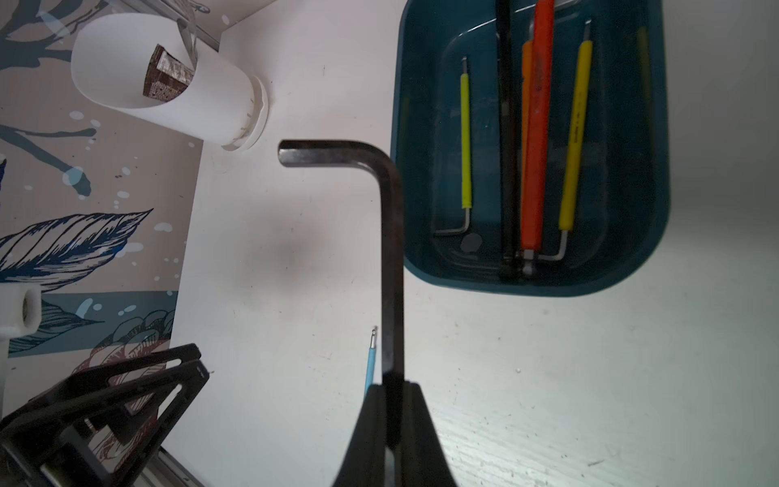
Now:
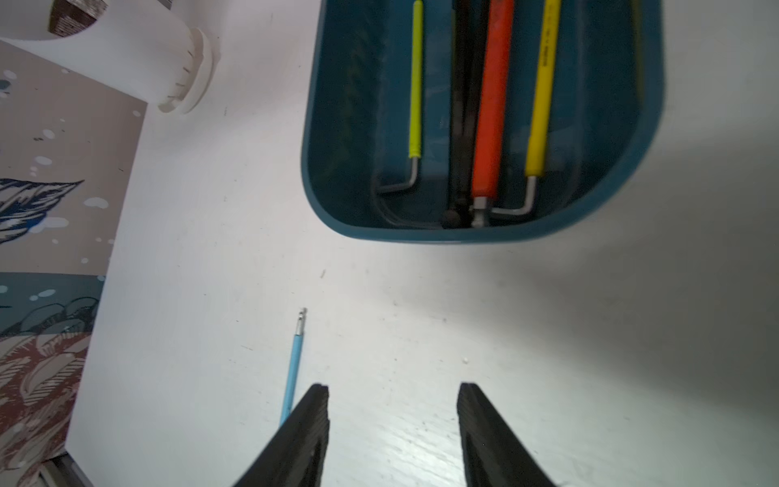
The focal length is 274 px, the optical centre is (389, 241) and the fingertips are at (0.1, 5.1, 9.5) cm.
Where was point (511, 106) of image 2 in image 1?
[546, 171]
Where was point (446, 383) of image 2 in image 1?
[503, 388]
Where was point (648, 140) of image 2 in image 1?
[661, 232]
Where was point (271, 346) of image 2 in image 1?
[347, 356]
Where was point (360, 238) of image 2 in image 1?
[435, 284]
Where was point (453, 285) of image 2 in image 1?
[506, 313]
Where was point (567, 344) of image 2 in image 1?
[599, 360]
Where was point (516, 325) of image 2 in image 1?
[558, 345]
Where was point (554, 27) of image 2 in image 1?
[583, 110]
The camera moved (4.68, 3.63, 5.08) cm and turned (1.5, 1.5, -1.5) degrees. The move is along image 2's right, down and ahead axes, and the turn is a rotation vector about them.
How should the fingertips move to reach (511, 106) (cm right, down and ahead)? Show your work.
In image 1: (546, 171)
Lens distortion: small
Without the rotation = (546, 171) rotated by (-1.5, -1.5, 1.5) degrees = (537, 183)
Shift in y = 183 − 106 = 77 px
Pixels from centre = 183 − 241 = -58 px
Depth = (focal length × move down − pixels from centre × move ahead) ÷ shift = (274 × 3.63 − (-58) × 5.08) ÷ 77 = (994.62 − (-294.64)) ÷ 77 = 1289.26 ÷ 77 = 16.7 cm
Right of the camera ≈ 7.5 cm
Down from the camera ≈ -7.7 cm
From the fingertips = (right, down, depth) − fingertips = (7.5, -7.7, 16.7) − (0.1, 5.1, 9.5) = (7.4, -12.8, 7.2) cm
Is that point where the fingertips would close? no
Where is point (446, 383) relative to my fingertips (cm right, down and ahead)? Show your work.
In image 1: (503, 388)
Lens distortion: small
Without the rotation = (503, 388) rotated by (-1.5, -1.5, 1.5) degrees = (492, 399)
Shift in x = 492 − 446 = 46 px
Pixels from centre = 492 − 389 = 103 px
Depth = (focal length × move right − pixels from centre × move ahead) ÷ shift = (274 × 4.68 − 103 × 5.08) ÷ 46 = (1282.32 − 523.24) ÷ 46 = 759.08 ÷ 46 = 16.5 cm
Right of the camera ≈ 3.5 cm
Down from the camera ≈ 8.0 cm
From the fingertips = (right, down, depth) − fingertips = (3.5, 8.0, 16.5) − (0.1, 5.1, 9.5) = (3.4, 2.9, 7.0) cm
Is that point where the fingertips would close? no
